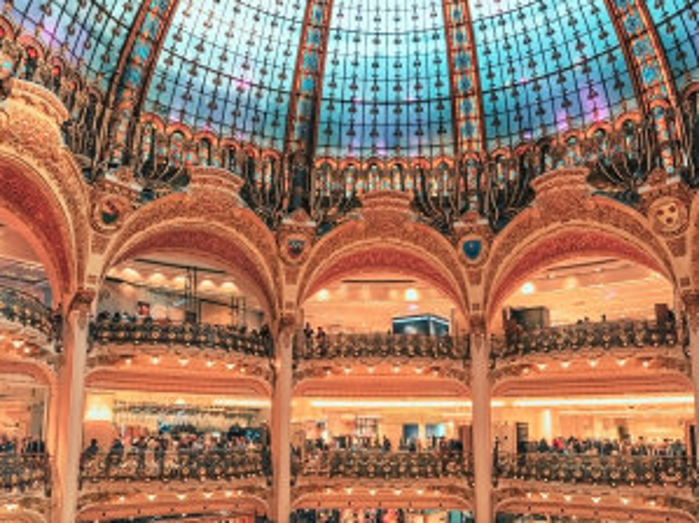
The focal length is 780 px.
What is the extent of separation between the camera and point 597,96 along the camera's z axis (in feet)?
102

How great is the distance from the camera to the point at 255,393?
35.6m

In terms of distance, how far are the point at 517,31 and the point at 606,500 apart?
19.2 metres

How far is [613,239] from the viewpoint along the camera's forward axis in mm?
31033

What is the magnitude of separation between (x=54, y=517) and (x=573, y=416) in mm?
23276

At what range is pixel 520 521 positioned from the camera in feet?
115

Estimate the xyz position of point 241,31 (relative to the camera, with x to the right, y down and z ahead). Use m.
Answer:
(-4.42, -9.59, 32.36)

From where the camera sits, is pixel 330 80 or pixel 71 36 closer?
pixel 71 36

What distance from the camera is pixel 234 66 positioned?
32.9 metres

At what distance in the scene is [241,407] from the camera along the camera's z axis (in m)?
38.0

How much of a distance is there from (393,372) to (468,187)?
8.96 metres

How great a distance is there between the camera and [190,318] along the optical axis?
36.8 metres

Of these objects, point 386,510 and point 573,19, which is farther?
point 386,510

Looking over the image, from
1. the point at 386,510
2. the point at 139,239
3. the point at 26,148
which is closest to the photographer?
the point at 26,148

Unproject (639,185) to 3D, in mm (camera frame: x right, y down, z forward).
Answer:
(11178, -2926, 29164)

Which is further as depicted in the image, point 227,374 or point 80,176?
point 227,374

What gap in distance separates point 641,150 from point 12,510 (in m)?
25.9

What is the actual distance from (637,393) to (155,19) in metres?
24.5

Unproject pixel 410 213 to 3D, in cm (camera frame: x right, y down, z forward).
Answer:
(269, -210, 3361)

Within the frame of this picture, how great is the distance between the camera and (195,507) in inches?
1280

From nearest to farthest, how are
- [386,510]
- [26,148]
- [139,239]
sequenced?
[26,148] → [139,239] → [386,510]

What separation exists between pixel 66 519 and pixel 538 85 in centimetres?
2457

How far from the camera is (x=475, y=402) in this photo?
108ft
